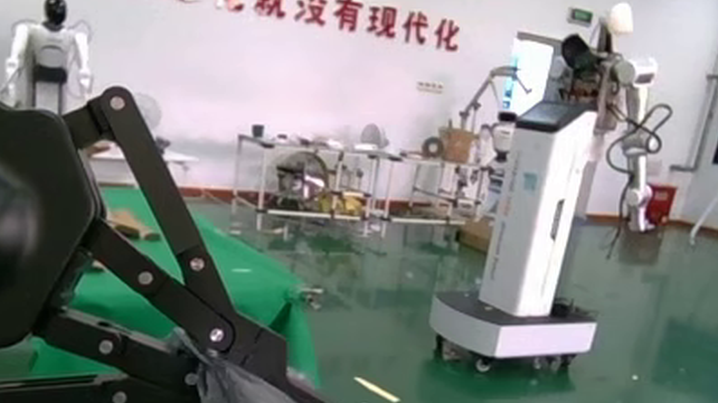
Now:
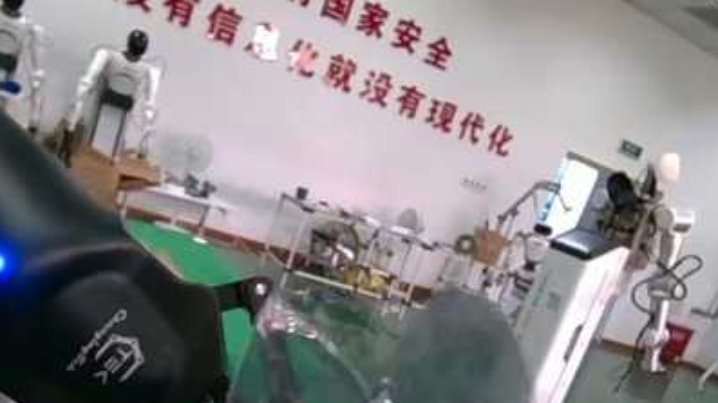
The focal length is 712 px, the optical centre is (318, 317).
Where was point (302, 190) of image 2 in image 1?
[258, 127]
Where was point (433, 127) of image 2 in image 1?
[376, 35]
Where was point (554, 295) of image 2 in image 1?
[529, 175]
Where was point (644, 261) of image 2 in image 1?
[613, 121]
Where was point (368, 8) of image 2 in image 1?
out of view
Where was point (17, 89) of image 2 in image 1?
out of view
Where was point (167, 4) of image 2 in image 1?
out of view
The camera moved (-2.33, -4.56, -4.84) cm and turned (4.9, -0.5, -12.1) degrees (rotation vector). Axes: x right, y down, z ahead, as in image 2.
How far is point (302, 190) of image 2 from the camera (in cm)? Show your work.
In image 1: (258, 127)
Lens distortion: small
Without the rotation = (258, 127) rotated by (-4.9, 0.5, 12.1) degrees = (299, 183)
Shift in y = 183 - 190 = -7 px, too small to triangulate
Depth ≈ 617.9 cm
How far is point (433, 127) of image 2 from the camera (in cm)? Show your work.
In image 1: (376, 35)
Lens distortion: small
Without the rotation = (376, 35) rotated by (-4.9, 0.5, 12.1) degrees = (430, 121)
Shift in y = 121 - 127 = -6 px, too small to triangulate
Depth ≈ 636.1 cm
